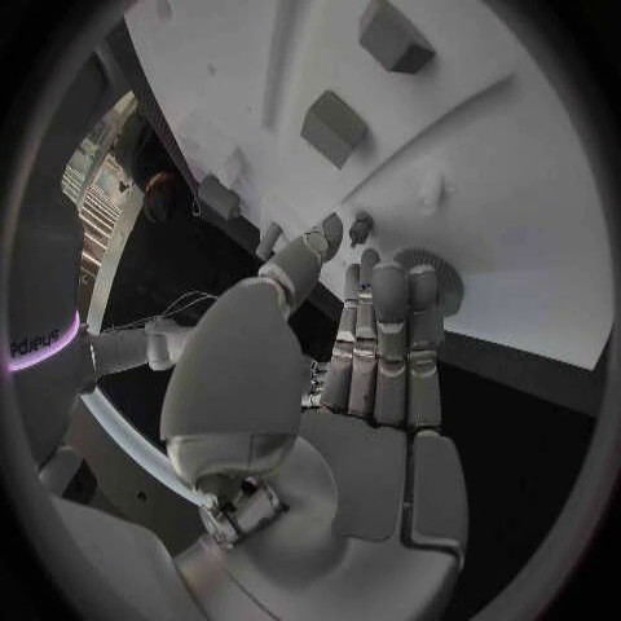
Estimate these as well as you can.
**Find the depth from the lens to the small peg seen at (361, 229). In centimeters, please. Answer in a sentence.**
Looking through the camera, the small peg seen at (361, 229) is about 11.3 centimeters away.

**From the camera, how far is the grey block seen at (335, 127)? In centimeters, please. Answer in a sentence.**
Relative to the camera, the grey block seen at (335, 127) sits at a depth of 5.2 centimeters.

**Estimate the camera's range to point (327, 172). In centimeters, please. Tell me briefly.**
Along the camera's viewing axis, point (327, 172) is 9.5 centimeters out.

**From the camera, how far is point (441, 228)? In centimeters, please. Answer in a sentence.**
From the viewpoint of this photo, point (441, 228) is 7.8 centimeters away.

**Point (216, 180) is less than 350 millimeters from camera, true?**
yes

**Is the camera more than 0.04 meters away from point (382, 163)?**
yes

